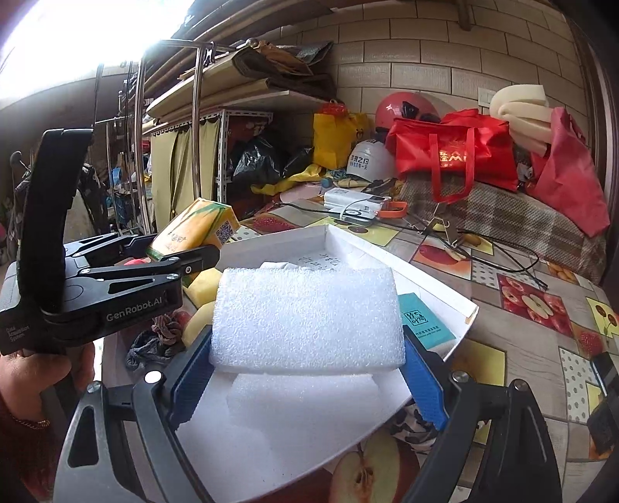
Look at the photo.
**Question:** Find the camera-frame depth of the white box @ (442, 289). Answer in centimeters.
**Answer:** Approximately 21.6 cm.

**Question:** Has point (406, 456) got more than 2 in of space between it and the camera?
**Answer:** Yes.

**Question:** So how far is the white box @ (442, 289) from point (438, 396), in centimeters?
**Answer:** Approximately 18.2 cm.

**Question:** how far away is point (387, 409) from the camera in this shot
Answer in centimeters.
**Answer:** Approximately 14.2 cm.

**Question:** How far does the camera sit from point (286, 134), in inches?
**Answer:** Approximately 44.4 in.

